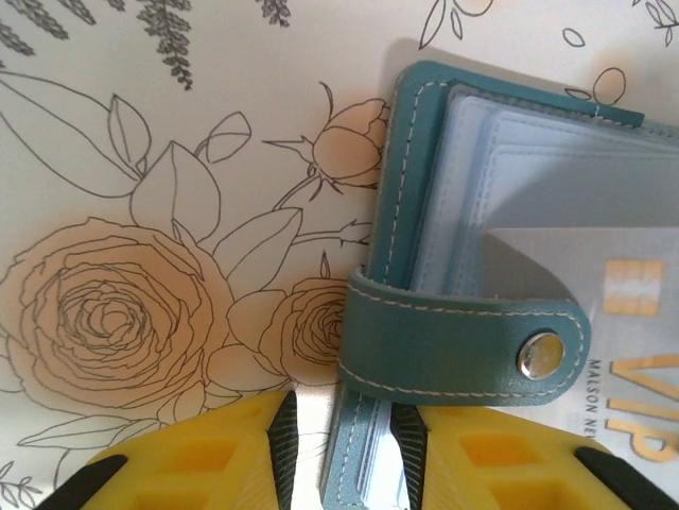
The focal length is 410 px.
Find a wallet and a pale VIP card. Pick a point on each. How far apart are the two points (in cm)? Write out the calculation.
Wallet: pixel (489, 154), depth ≈ 7.9 cm
Pale VIP card: pixel (619, 273), depth ≈ 8.7 cm
Gap across the image ≈ 3.8 cm
Depth gap = 8.7 − 7.9 = 0.8 cm
Distance = √(gap across the image² + depth gap²) = √(3.8² + 0.8²) = 3.9 cm
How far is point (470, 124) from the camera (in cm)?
7.7
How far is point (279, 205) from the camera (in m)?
0.079
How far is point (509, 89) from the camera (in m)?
0.081
